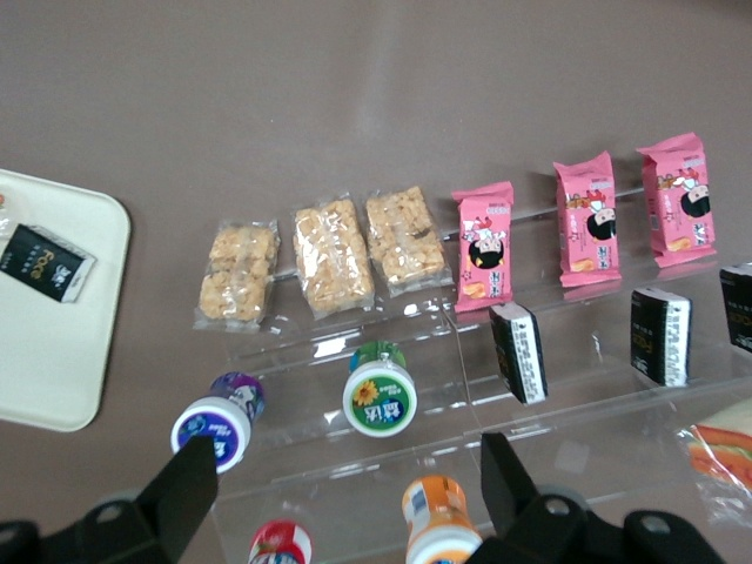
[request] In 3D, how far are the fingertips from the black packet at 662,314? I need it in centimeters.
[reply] ~31.8 cm
